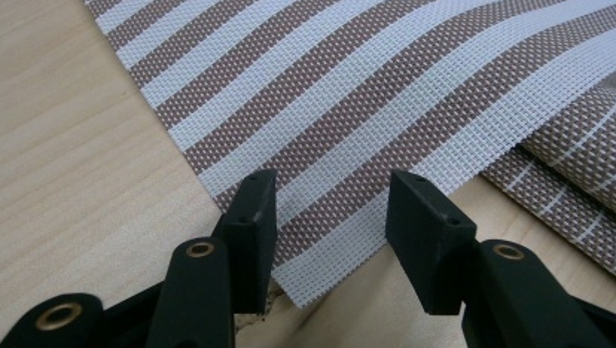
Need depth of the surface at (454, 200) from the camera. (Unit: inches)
4.7 in.
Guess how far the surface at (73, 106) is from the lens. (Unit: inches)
5.2 in.
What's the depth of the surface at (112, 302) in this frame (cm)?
10.2 cm.
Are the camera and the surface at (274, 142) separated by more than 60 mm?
Yes.
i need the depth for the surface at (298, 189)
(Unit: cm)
10.2 cm.
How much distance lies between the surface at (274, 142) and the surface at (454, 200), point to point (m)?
0.070 m.
